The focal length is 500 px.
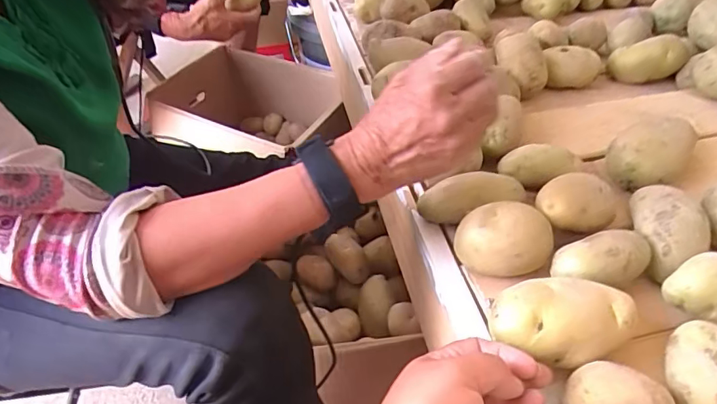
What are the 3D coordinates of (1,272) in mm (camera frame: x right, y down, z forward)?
(-240, 47, 336)

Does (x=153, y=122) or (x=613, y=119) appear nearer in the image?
(x=613, y=119)

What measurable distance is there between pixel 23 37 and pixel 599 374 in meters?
0.564

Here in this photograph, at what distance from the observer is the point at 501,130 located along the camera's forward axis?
0.491m

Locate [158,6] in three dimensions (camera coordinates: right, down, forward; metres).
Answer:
(-0.255, -0.249, 0.638)

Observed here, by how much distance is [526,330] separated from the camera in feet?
1.078

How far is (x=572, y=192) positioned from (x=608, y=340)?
13.1 cm

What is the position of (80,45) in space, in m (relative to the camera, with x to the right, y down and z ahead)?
(-0.297, -0.167, 0.535)

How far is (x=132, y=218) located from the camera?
0.345 metres

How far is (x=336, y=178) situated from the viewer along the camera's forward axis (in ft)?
1.193

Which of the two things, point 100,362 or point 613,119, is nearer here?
point 100,362

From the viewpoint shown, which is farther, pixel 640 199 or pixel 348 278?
pixel 348 278

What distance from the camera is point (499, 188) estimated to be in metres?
0.436

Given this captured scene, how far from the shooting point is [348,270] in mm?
752

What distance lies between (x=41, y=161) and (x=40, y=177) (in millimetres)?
16

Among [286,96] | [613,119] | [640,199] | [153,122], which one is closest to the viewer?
[640,199]

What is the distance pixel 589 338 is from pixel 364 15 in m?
0.626

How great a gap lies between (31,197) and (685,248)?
0.478 m

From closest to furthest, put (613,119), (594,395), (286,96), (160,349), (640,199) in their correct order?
(594,395) → (160,349) → (640,199) → (613,119) → (286,96)

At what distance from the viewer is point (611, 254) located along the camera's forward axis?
1.256 ft

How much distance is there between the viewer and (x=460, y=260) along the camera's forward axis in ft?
1.402

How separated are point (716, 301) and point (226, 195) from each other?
0.359 m

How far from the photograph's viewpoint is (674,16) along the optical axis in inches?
29.23
